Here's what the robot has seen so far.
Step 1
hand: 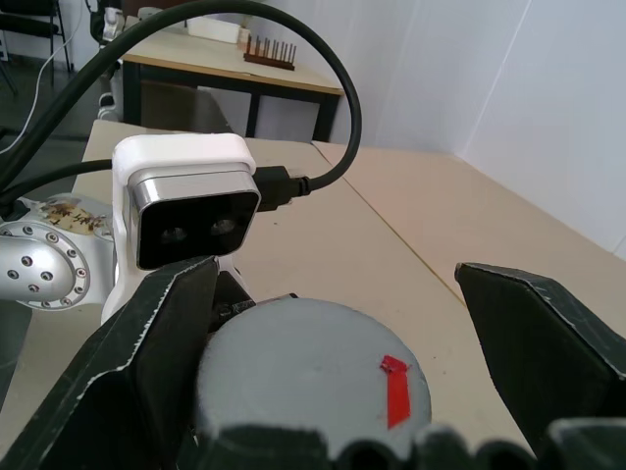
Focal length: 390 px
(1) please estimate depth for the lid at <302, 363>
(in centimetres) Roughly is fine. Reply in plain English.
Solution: About 7 centimetres.
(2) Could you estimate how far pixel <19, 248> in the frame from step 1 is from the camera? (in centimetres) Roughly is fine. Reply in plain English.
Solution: 19 centimetres, roughly.
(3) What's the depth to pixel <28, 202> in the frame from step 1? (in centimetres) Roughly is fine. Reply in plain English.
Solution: Depth: 20 centimetres.
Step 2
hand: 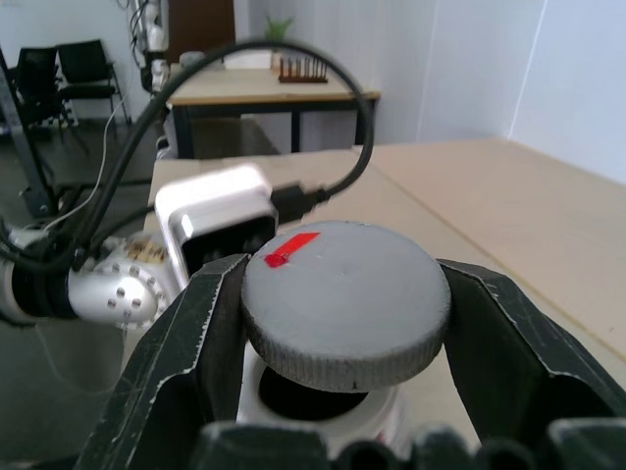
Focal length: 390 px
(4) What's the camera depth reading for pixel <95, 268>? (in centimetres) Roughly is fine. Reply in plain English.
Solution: Close to 25 centimetres.
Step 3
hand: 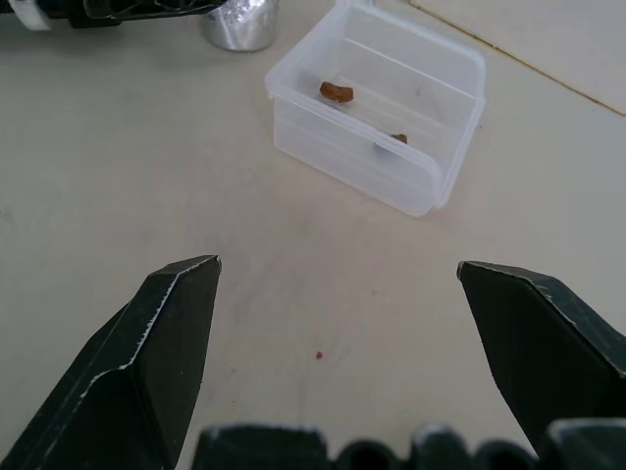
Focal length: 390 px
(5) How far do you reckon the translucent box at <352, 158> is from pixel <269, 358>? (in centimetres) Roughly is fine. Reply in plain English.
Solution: 12 centimetres or so.
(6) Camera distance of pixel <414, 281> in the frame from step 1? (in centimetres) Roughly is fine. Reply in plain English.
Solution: About 45 centimetres.
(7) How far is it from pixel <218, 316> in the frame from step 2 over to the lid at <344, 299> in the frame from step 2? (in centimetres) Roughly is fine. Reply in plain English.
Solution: I'd say 3 centimetres.
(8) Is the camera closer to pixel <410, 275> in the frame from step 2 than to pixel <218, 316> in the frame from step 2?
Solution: no
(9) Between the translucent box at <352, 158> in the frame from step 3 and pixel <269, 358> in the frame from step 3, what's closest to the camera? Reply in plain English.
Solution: Pixel <269, 358> in the frame from step 3 is nearer the lens.
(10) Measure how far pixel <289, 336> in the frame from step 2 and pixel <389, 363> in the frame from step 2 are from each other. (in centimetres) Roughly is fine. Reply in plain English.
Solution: About 2 centimetres apart.
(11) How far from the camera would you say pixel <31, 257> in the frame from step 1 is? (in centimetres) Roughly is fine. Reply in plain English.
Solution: About 20 centimetres from the camera.
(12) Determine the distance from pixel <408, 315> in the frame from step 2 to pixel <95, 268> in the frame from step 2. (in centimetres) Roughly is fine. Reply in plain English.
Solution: Looks like 23 centimetres.
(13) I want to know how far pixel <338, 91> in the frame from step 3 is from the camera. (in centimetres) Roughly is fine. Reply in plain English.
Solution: That's 26 centimetres.
